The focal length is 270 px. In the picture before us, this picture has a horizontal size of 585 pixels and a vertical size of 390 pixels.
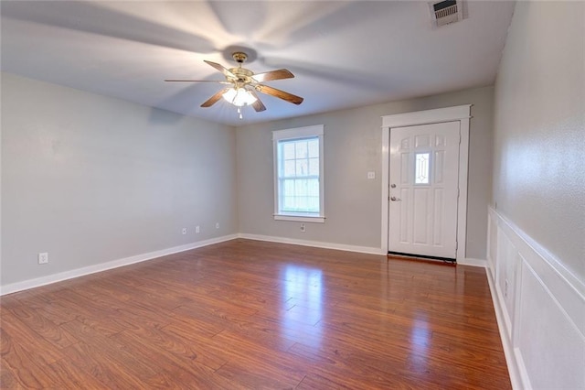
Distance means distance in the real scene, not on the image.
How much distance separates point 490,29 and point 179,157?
14.1 ft

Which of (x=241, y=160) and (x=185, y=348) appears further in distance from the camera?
(x=241, y=160)

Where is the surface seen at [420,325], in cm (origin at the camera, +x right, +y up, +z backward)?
(100, -102, -212)

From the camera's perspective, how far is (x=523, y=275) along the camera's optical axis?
1.44 m

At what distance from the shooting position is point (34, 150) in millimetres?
3068

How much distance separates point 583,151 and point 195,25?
2.34 m

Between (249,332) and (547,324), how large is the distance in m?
1.74

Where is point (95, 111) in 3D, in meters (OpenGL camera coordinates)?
(-2.58, 1.09, -3.55)

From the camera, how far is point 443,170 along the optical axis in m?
3.76

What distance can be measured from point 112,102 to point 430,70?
4.02 meters

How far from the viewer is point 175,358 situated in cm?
177

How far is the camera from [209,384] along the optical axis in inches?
60.4

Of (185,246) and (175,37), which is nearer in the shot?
(175,37)

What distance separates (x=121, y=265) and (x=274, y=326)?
9.22 feet

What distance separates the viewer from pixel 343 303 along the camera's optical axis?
253cm

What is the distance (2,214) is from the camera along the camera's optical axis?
2852 millimetres

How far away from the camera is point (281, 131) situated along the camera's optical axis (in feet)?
16.8

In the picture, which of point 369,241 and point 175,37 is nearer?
point 175,37

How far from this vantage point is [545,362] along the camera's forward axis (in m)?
1.05

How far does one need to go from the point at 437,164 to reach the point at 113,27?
390 centimetres

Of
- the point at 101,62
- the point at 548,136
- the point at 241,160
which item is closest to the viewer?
the point at 548,136

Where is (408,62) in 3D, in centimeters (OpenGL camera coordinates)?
(115, 132, -271)

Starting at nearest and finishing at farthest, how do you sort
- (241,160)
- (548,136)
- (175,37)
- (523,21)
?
(548,136), (523,21), (175,37), (241,160)
